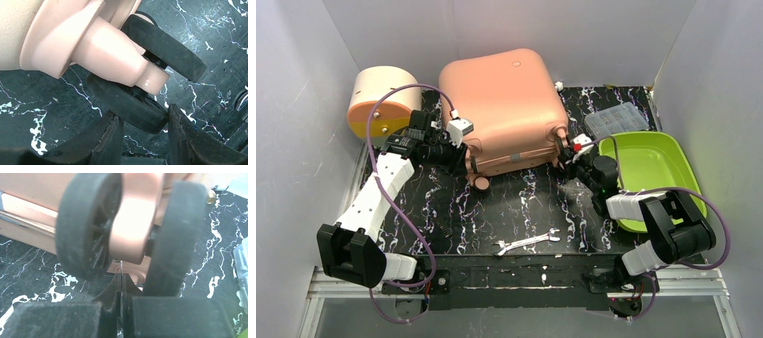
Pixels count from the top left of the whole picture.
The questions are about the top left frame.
What's the physical length of the black wheel at pixel x=128, y=104? Round it.
Answer: 5 centimetres
Is the black wheel at pixel x=128, y=104's width under 4 centimetres?
Answer: Yes
